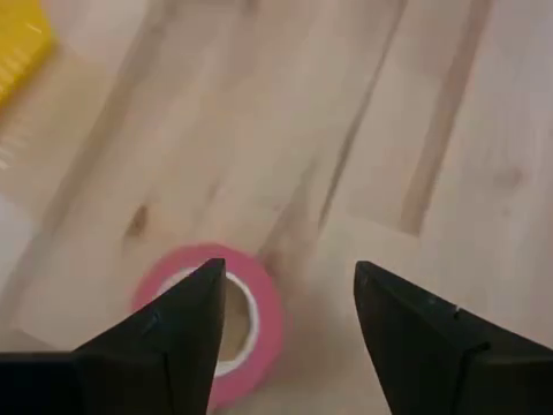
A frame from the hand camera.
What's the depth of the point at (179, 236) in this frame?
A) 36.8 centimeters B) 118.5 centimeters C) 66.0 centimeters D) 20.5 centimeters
D) 20.5 centimeters
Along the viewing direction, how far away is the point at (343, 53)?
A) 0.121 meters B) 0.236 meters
B) 0.236 meters
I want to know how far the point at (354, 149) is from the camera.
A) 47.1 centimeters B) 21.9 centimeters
B) 21.9 centimeters
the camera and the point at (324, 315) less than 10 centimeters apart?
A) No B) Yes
A) No
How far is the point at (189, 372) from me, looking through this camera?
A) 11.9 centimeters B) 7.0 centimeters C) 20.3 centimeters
B) 7.0 centimeters
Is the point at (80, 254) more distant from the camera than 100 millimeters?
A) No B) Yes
B) Yes
